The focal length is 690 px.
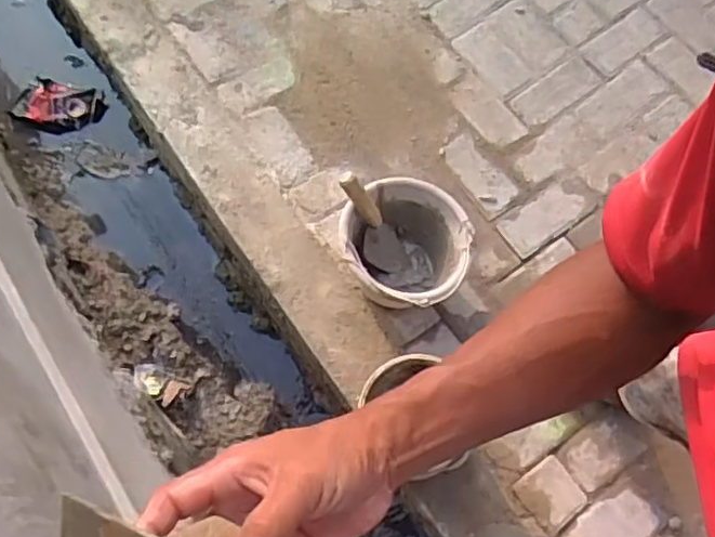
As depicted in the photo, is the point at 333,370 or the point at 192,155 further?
the point at 192,155

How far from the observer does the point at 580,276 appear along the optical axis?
44.0cm

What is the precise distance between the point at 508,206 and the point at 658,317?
0.942 m

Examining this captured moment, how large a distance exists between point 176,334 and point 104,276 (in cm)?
22.7

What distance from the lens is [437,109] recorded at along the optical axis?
143.3cm

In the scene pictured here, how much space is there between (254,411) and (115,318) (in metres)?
0.382

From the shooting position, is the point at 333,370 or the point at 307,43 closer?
the point at 333,370

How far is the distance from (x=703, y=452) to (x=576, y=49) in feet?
3.369

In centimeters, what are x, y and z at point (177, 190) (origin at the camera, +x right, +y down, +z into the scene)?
(-43.3, -19.2, 170.6)

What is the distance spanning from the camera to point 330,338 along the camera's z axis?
4.223 feet

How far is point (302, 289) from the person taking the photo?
131.6 cm

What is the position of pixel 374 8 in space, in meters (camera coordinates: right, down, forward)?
(0.039, -0.575, 1.509)

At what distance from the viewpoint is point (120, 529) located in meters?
0.331

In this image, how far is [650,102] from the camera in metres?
1.372

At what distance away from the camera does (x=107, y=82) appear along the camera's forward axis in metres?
1.771

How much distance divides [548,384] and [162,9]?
4.554 feet

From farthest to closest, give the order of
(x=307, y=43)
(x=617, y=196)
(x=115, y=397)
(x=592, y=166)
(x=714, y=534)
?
1. (x=307, y=43)
2. (x=592, y=166)
3. (x=115, y=397)
4. (x=714, y=534)
5. (x=617, y=196)

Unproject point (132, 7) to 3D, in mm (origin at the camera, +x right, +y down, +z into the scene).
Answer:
(-495, -578, 1544)

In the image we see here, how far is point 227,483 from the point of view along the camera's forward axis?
14.87 inches

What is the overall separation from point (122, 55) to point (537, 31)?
0.886 metres

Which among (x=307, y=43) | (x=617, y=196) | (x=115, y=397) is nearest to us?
(x=617, y=196)

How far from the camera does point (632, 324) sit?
0.433m

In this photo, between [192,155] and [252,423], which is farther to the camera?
[252,423]
